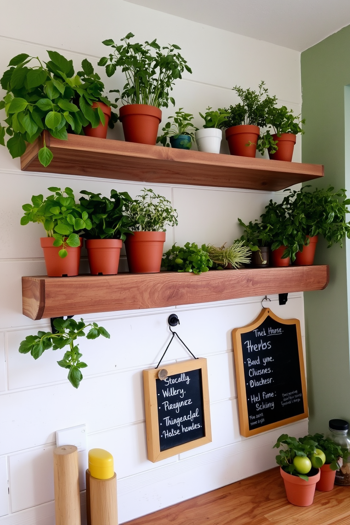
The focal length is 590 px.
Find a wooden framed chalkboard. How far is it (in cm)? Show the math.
Pixel: (269, 373)
Opposite edges: (269, 309), (269, 429)
Size in the image = 429 − 309 = 120 px
Real size ≈ 41.7 cm
Distance from the camera = focal length × real size ÷ size in the image = 590 × 41.7 ÷ 120 = 205.0 cm
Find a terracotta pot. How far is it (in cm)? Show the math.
Pixel: (140, 122)
Opposite edges: (124, 105), (156, 140)
Size in the image = √((156 − 124)² + (140 − 105)²) = 47 px
Real size ≈ 13.2 cm
Distance from the camera = focal length × real size ÷ size in the image = 590 × 13.2 ÷ 47 = 165.7 cm
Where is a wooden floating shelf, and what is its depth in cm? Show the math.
Pixel: (160, 289)
Opposite edges: (24, 299), (328, 276)
Size in the image = √((328 − 24)² + (299 − 276)²) = 305 px
Real size ≈ 83.6 cm
Distance from the camera = focal length × real size ÷ size in the image = 590 × 83.6 ÷ 305 = 161.7 cm
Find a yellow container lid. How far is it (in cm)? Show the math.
Pixel: (101, 464)
Opposite edges: (94, 448), (106, 478)
Size in the image = √((106 − 94)² + (478 − 448)²) = 32 px
Real size ≈ 8.9 cm
Distance from the camera = focal length × real size ÷ size in the image = 590 × 8.9 ÷ 32 = 164.1 cm
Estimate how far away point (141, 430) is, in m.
1.806
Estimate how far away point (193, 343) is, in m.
1.920
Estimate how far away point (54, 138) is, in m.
1.473
